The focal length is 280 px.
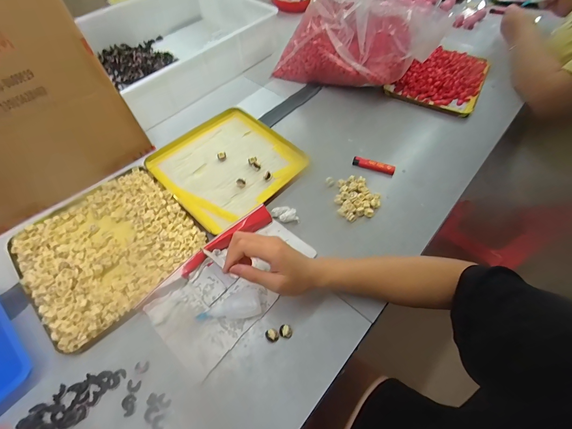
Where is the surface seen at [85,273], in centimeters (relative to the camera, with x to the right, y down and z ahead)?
(-29.3, 8.6, 40.7)

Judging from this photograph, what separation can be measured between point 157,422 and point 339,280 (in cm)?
27.8

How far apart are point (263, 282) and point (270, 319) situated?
0.287 feet

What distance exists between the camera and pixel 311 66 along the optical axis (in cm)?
62.8

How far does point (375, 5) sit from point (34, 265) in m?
0.812

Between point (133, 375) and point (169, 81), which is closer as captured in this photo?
point (133, 375)

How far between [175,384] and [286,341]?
5.83 inches

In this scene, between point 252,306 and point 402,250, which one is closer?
point 252,306

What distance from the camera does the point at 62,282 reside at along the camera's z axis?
402mm

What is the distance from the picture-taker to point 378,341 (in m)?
0.760

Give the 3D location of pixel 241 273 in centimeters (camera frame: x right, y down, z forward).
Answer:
(-5.3, 7.1, 33.3)

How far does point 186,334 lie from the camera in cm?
37.7

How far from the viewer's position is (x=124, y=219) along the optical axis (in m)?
0.475

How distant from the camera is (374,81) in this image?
0.580 m

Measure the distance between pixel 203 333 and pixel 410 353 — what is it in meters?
0.592

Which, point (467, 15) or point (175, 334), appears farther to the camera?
point (467, 15)

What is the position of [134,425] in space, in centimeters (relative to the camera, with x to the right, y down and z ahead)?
(-17.8, 24.8, 32.7)

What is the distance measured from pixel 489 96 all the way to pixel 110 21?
946 millimetres

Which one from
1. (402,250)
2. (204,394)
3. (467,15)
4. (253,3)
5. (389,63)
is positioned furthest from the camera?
(467,15)

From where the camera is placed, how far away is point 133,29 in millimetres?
735

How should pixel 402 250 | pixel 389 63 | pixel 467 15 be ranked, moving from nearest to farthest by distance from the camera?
pixel 402 250 < pixel 389 63 < pixel 467 15

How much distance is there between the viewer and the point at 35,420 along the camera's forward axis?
328mm

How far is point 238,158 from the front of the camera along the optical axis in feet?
1.806
